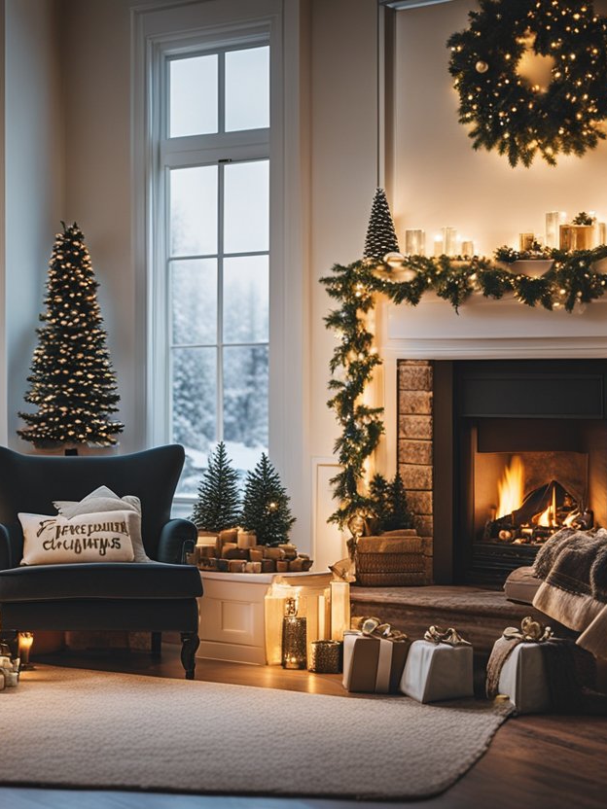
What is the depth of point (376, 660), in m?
4.668
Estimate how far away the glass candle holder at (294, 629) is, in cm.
518.8
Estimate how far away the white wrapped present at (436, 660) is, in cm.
452.3
